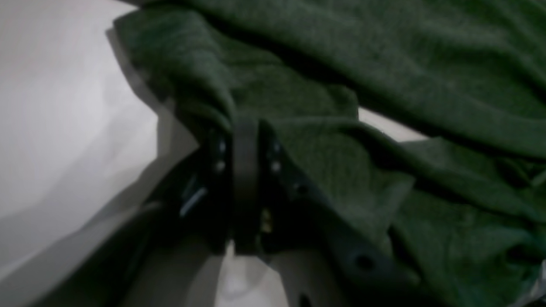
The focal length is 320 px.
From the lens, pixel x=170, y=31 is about 107 millimeters away.
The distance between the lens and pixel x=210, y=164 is 93 millimeters.
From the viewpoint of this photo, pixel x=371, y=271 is 61 millimeters away.
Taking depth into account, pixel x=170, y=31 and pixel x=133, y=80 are 21 millimeters apart.
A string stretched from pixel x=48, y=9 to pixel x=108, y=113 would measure 36 millimeters.
